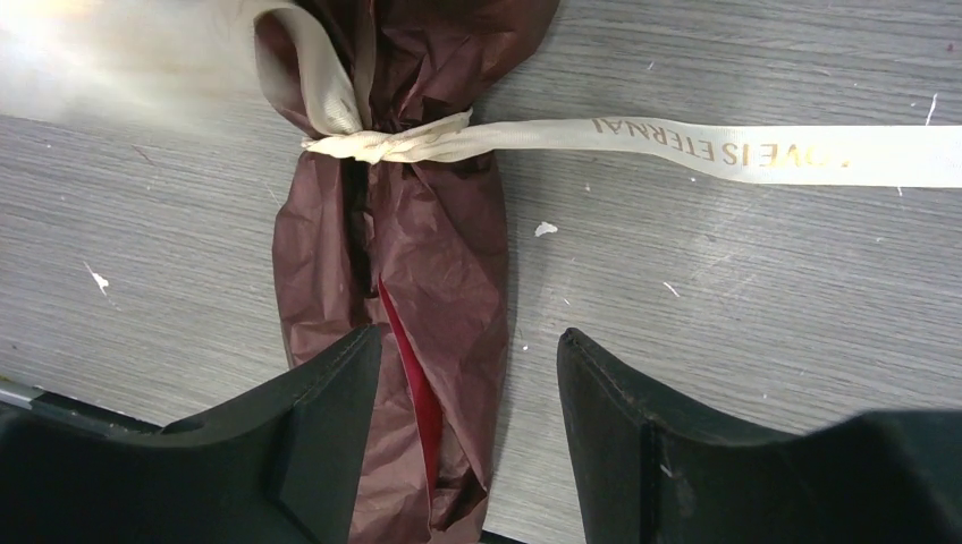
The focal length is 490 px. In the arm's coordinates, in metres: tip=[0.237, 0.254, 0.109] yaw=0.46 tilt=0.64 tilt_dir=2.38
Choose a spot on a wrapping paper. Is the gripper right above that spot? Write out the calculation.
Wrapping paper: pixel (391, 229)
Spot straight below the gripper: (503, 282)
Offset right in the picture ≈ -0.040 m
Offset up in the picture ≈ 0.024 m
Picture right, in the arm's axes = (cos(yaw), sin(yaw)) = (cos(0.46), sin(0.46)) = (0.896, 0.444)
Picture up, in the arm's axes = (-sin(yaw), cos(yaw)) = (-0.444, 0.896)
Move = offset right * picture right + offset up * picture up = -0.040 * (0.896, 0.444) + 0.024 * (-0.444, 0.896) = (-0.046, 0.004) m
Goal = tip + move = (0.237, 0.254) + (-0.046, 0.004) = (0.191, 0.258) m
Length of the move = sqrt((-0.046)^2 + 0.004^2) = 0.046 m
Lined up (within 0.02 m)? 0.046 >= 0.02, so no
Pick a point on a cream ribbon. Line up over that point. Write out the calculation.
Cream ribbon: pixel (786, 155)
Spot straight below the gripper: (503, 282)
Offset right in the picture ≈ 0.111 m
Offset up in the picture ≈ 0.052 m
Picture right, in the arm's axes = (cos(yaw), sin(yaw)) = (cos(0.46), sin(0.46)) = (0.896, 0.444)
Picture up, in the arm's axes = (-sin(yaw), cos(yaw)) = (-0.444, 0.896)
Move = offset right * picture right + offset up * picture up = 0.111 * (0.896, 0.444) + 0.052 * (-0.444, 0.896) = (0.076, 0.096) m
Goal = tip + move = (0.237, 0.254) + (0.076, 0.096) = (0.313, 0.350) m
Length of the move = sqrt(0.076^2 + 0.096^2) = 0.122 m
Lined up already (within 0.02 m)? 0.122 >= 0.02, so no
